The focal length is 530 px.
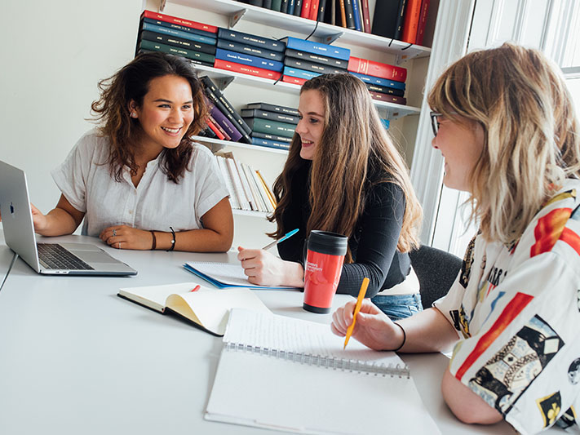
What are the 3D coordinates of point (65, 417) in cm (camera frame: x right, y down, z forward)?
(-24, 21, 57)

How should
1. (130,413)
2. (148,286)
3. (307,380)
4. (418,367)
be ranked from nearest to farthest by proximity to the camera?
(130,413) < (307,380) < (418,367) < (148,286)

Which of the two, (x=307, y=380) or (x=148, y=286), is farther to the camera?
(x=148, y=286)

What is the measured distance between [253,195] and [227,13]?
0.91m

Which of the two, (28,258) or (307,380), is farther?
(28,258)

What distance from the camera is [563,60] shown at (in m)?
2.18

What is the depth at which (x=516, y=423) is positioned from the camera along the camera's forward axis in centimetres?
63

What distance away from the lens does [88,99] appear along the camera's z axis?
2.38 metres

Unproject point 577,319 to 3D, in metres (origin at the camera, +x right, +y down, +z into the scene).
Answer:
(0.34, 0.12, 0.62)

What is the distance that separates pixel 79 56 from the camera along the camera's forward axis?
235 cm

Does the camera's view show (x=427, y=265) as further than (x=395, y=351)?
Yes

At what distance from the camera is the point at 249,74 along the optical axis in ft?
8.22

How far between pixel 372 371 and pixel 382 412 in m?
0.13

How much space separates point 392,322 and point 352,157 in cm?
73

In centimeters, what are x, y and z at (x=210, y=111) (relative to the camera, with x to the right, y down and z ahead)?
(-36, -49, 244)

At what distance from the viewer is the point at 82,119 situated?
2.39 meters

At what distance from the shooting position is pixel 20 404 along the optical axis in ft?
1.90

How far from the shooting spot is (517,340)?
629 mm

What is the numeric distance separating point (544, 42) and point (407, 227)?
127 cm

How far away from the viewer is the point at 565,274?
0.63m

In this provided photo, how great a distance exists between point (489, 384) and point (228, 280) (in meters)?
0.72

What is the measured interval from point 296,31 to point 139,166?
1.31 meters

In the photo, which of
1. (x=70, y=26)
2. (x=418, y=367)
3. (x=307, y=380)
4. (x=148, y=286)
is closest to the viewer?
(x=307, y=380)
